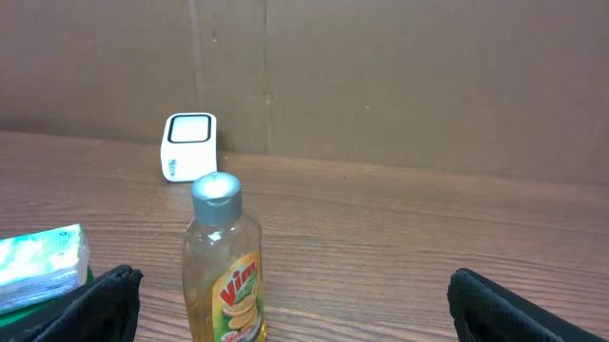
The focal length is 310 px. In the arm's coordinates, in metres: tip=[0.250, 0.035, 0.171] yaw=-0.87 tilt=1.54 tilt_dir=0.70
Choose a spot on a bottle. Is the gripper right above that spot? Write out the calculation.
Bottle: pixel (221, 252)
Going straight down, the gripper lands: below the image
Error right in the image ~ -0.050 m
Error up in the image ~ 0.084 m
Image right, in the arm's axes = (cos(yaw), sin(yaw)) = (cos(-0.87), sin(-0.87)) = (0.645, -0.764)
Image up, in the arm's axes = (-sin(yaw), cos(yaw)) = (0.764, 0.645)
Move = error right * image right + error up * image up = -0.050 * (0.645, -0.764) + 0.084 * (0.764, 0.645) = (0.032, 0.092) m
New position = tip + move = (0.250, 0.035) + (0.032, 0.092) = (0.282, 0.127) m
Length of the move = sqrt(0.032**2 + 0.092**2) = 0.097 m
Lined up (within 0.02 m)? 0.097 >= 0.02, so no
